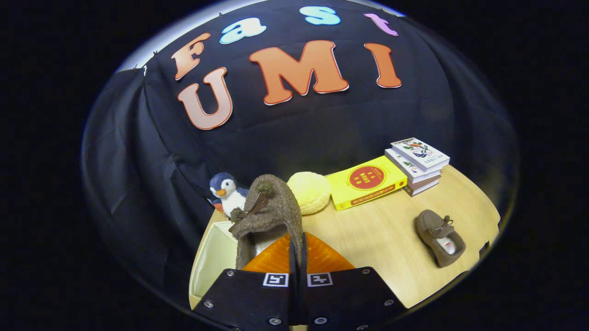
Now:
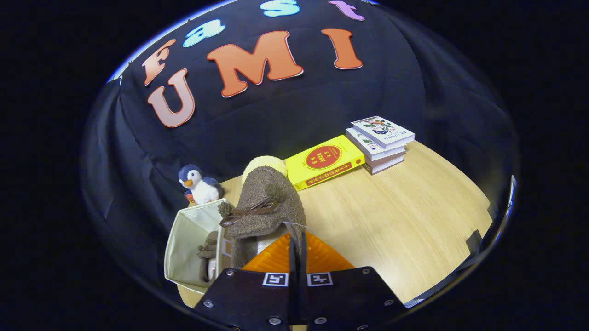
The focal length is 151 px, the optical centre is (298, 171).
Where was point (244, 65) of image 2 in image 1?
[290, 73]
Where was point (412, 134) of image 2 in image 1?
[447, 158]
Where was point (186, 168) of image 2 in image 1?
[219, 176]
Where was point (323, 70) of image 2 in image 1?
[366, 87]
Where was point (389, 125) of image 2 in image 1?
[426, 148]
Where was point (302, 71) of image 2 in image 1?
[347, 86]
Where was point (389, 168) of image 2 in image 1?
[426, 190]
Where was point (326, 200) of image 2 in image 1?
[369, 219]
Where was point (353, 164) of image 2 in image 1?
[396, 186]
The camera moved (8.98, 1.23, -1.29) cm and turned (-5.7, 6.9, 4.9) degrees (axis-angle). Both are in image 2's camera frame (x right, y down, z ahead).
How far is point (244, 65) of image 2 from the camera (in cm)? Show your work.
In image 1: (290, 73)
Lens distortion: too large to triangulate
Estimated depth ≈ 42.0 cm
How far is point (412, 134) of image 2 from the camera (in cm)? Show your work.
In image 1: (447, 158)
Lens distortion: too large to triangulate
Estimated depth ≈ 42.1 cm
